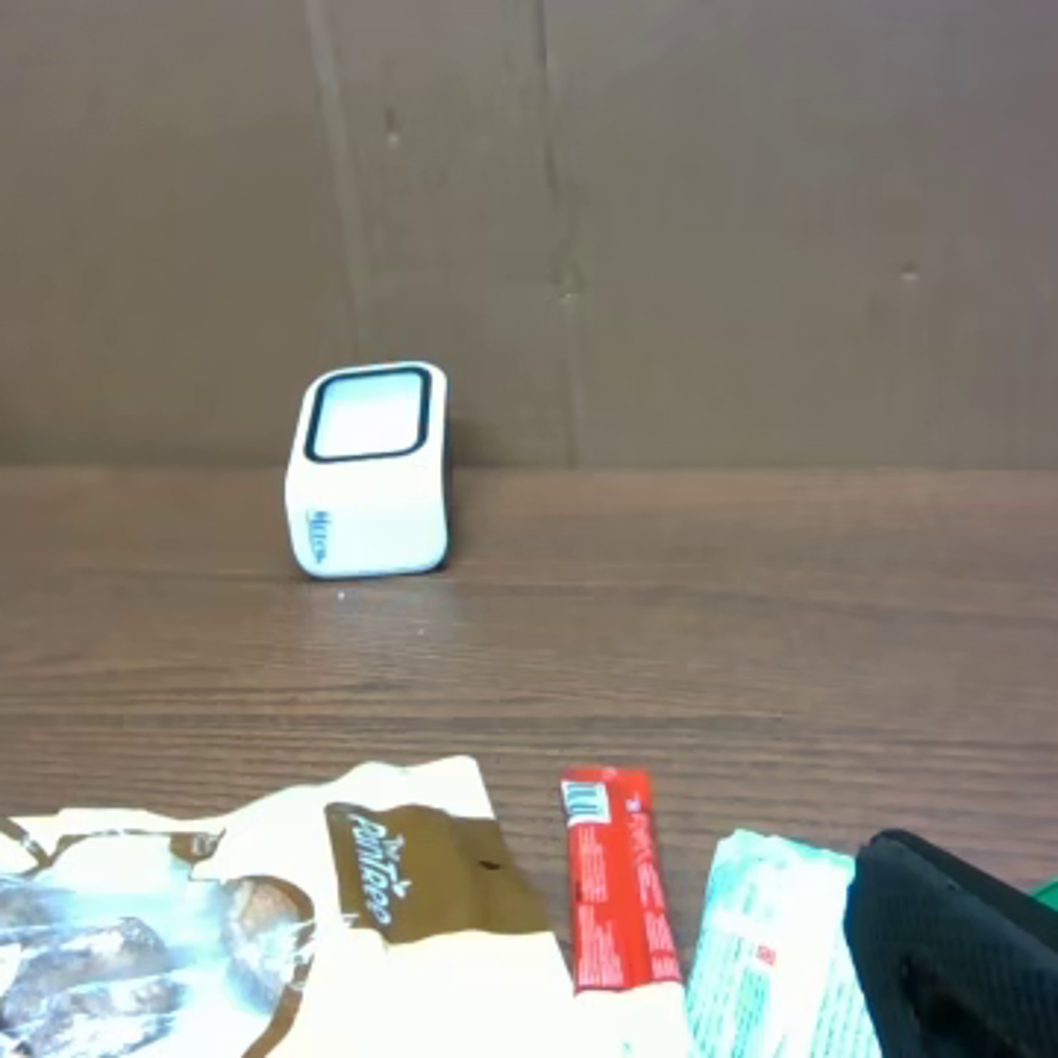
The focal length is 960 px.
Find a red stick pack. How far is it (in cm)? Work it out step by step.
Location: (618, 880)
Endpoints: (571, 882), (658, 871)
Size in the image = √((658 − 571)² + (882 − 871)²) = 88 px
Physical size ≈ 2.7 cm
Distance = focal length × physical size ÷ size in the image = 960 × 2.7 ÷ 88 = 29.5 cm
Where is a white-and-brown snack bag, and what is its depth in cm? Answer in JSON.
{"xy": [351, 894], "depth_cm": 29.5}
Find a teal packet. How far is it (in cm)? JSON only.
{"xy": [774, 941], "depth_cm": 26.0}
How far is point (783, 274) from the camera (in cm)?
54.6
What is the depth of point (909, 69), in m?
0.481
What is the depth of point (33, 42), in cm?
65.9
